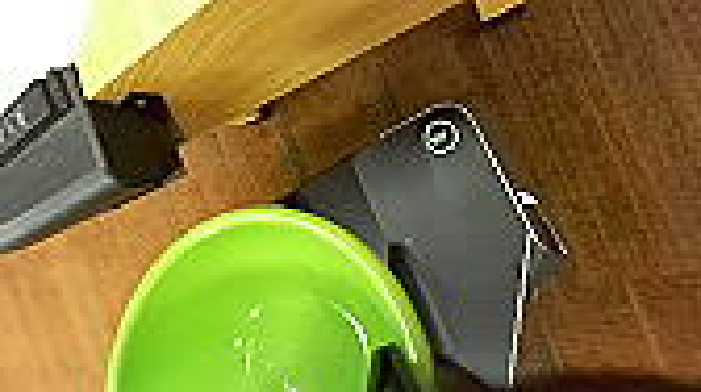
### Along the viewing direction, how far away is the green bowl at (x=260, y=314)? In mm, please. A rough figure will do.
188 mm.

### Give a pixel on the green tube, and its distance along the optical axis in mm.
This image doesn't seem to have a green tube in it.

